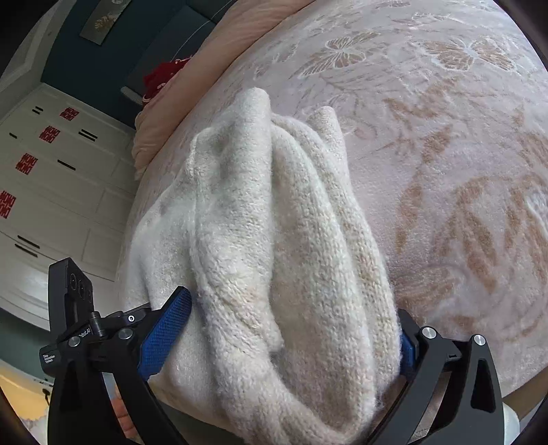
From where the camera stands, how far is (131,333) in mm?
61

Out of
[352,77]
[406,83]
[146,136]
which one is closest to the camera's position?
[406,83]

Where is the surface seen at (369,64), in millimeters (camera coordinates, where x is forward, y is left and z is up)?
(151, -97, 170)

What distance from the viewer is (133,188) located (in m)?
1.548

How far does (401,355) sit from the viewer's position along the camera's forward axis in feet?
0.205

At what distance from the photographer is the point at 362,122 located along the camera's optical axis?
0.135 metres

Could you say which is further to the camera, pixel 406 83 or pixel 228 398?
pixel 406 83

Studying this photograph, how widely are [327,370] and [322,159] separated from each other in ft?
0.319

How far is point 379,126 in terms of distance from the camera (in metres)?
0.123

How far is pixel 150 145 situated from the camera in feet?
2.941

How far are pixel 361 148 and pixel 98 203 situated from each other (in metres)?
1.797

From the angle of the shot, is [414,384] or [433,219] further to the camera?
[433,219]

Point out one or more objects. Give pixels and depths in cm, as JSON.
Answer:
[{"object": "peach quilt", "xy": [164, 137], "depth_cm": 87.4}, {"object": "garment", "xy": [274, 223], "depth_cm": 9.4}]

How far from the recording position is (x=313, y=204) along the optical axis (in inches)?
3.42

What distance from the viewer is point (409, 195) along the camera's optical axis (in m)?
0.096

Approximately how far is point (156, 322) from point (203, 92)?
3.228 ft

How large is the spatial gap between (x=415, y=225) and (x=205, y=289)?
103 mm

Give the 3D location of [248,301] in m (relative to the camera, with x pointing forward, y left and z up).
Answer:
(0.076, 0.010, -0.026)
